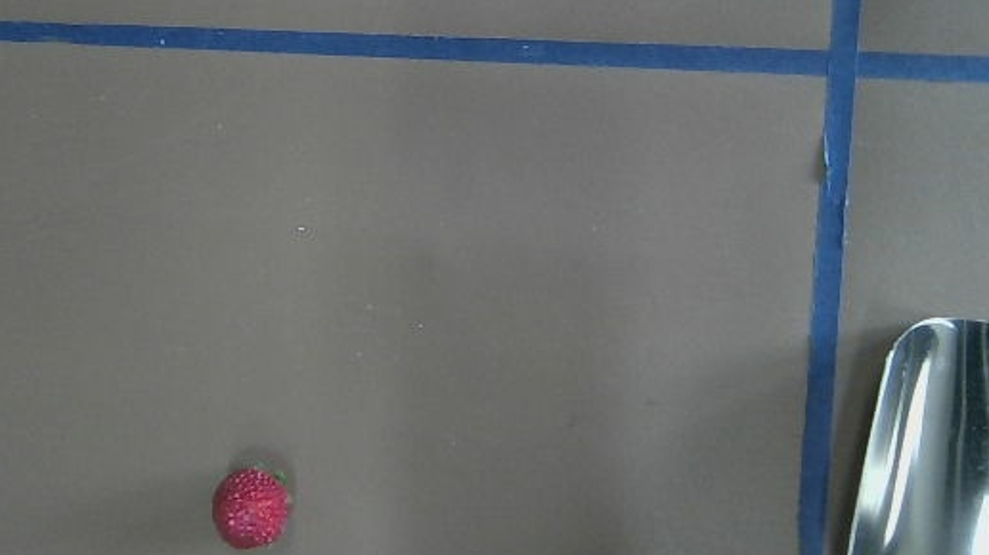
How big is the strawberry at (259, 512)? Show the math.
Real size ≈ 3.1 cm
Opposite edges: (214, 494), (285, 523)
Size in the image = √((285 - 214)² + (523 - 494)²) = 77 px
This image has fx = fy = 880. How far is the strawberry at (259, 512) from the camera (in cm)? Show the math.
Distance = focal length · real size / size in the image = 880 · 3.1 / 77 = 35.4 cm
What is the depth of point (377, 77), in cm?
37.9
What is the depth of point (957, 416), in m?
0.317
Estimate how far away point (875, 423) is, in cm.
32.1
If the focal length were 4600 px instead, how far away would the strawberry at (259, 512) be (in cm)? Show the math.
Distance = focal length · real size / size in the image = 4600 · 3.1 / 77 = 185.2 cm
